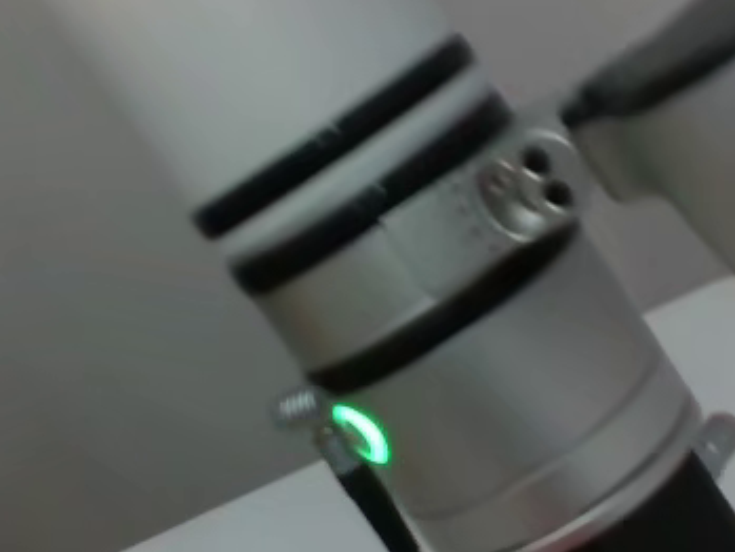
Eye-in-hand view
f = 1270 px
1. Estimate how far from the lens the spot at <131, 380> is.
Approximately 0.939 metres.
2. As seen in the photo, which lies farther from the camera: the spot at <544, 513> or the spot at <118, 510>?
The spot at <118, 510>.
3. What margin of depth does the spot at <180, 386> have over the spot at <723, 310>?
Approximately 0.221 metres.
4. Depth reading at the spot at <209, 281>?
Approximately 0.894 metres.
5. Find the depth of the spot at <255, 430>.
Approximately 0.966 metres.
